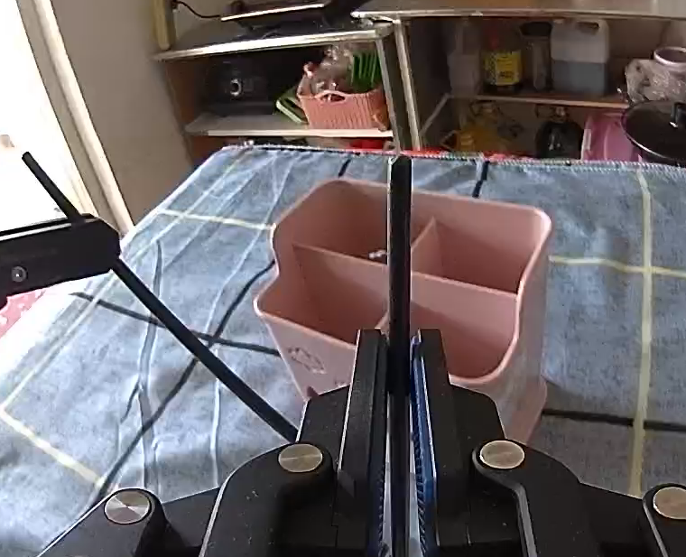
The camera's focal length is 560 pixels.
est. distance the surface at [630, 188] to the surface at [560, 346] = 22 cm
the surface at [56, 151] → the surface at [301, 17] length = 79 cm
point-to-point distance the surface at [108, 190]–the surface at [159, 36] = 46 cm
